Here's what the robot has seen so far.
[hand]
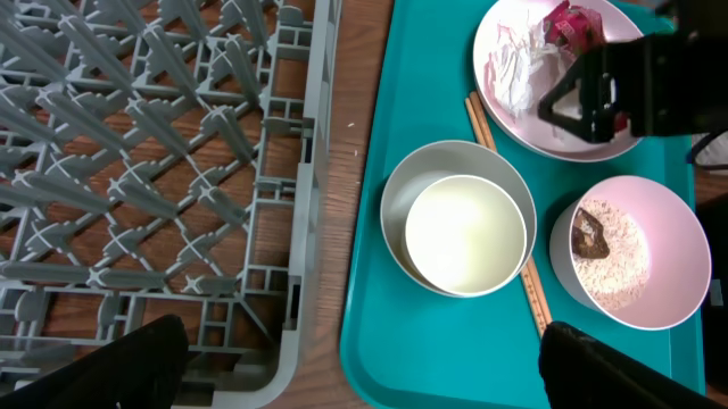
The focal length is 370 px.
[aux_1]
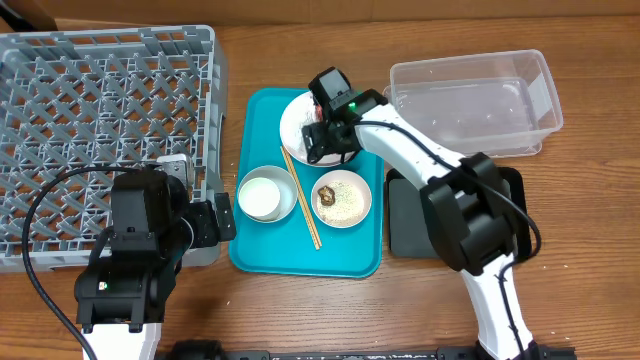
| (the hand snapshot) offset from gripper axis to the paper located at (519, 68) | Right by 5.8 inches, up by 1.4 inches |
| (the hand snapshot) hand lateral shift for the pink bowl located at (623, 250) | Right by 9.0 inches |
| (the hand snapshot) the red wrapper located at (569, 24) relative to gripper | Right by 7.5 inches, up by 2.9 inches, forward by 12.3 inches |
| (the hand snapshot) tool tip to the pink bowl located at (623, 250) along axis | 8.0 inches |
